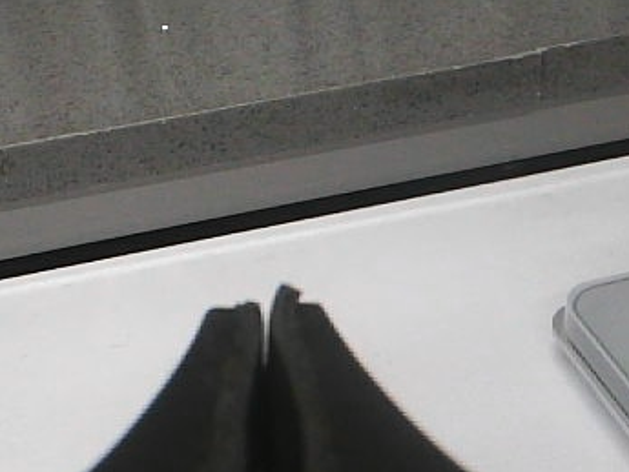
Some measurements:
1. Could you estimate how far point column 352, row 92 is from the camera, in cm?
55.5cm
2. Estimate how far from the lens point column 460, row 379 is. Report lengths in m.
0.476m
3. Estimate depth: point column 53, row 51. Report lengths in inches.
25.3in
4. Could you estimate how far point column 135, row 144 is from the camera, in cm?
54.3cm
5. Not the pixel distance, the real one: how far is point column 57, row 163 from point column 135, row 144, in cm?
4.9cm
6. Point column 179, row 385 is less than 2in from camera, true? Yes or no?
No
